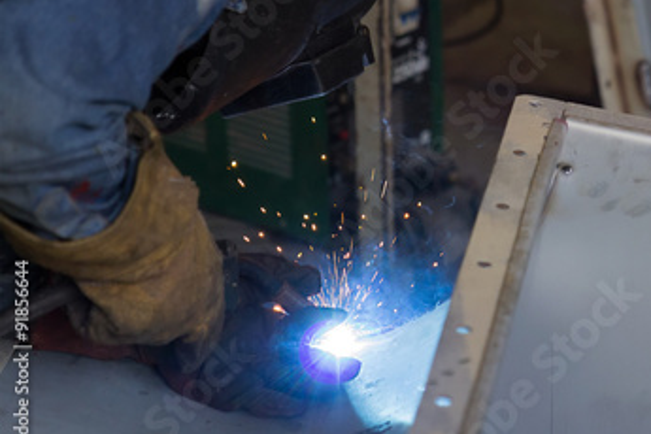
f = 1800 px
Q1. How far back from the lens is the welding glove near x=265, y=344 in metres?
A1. 1.55 m

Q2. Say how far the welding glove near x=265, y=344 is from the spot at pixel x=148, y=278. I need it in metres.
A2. 0.17 m

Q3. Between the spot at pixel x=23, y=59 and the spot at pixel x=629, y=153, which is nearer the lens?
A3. The spot at pixel x=23, y=59

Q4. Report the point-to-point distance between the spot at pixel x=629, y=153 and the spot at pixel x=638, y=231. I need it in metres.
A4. 0.07 m

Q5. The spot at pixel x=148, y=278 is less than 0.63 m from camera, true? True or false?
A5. False

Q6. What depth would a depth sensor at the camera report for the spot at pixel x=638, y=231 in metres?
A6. 1.51 m

